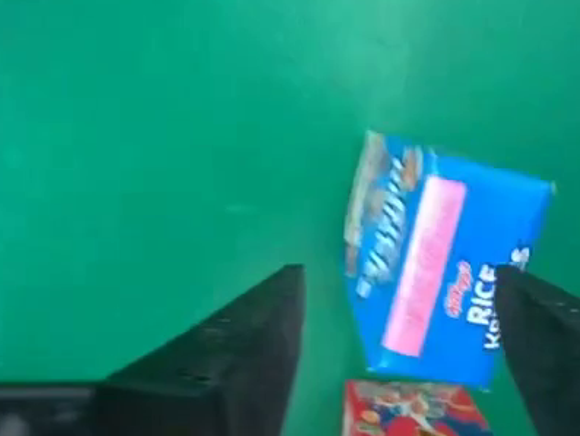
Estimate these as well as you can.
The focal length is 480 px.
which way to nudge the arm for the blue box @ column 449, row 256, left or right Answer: Right
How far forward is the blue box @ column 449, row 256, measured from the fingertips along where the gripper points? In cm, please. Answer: 3.0 cm
